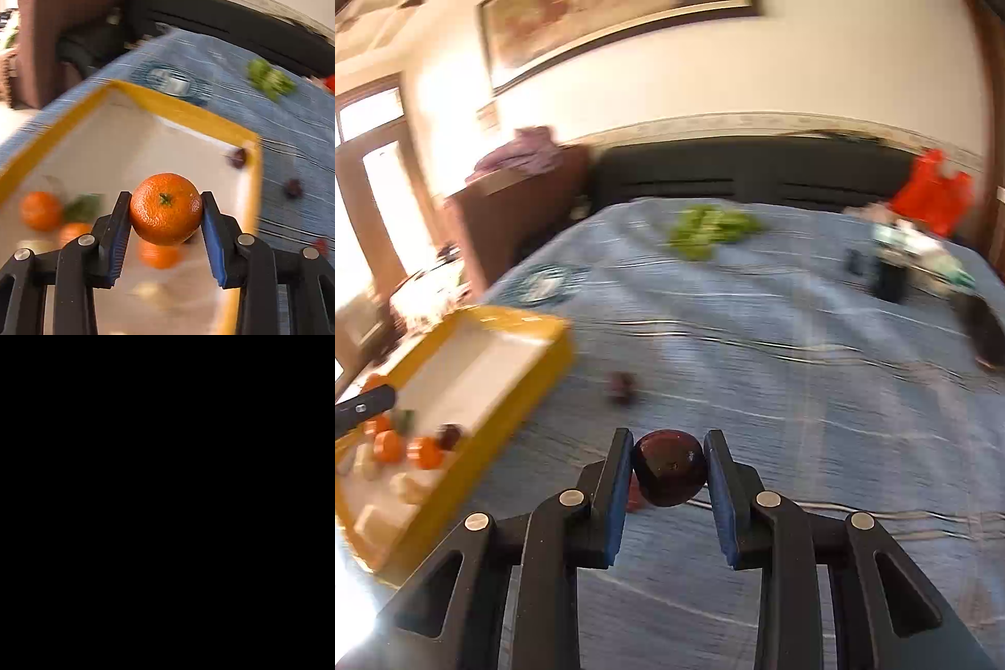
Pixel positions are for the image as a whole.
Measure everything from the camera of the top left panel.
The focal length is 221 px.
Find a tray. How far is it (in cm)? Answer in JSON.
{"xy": [189, 110], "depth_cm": 29.7}
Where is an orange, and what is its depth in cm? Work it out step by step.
Pixel: (166, 208)
Edge pixels: (130, 210), (201, 210)
Apparent span = 201 − 130 = 71 px
Actual span ≈ 3.4 cm
Distance from the camera = focal length × actual span ÷ apparent span = 221 × 3.4 ÷ 71 = 10.6 cm
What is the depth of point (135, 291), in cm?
15.0
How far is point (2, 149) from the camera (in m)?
0.21
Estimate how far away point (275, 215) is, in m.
0.24
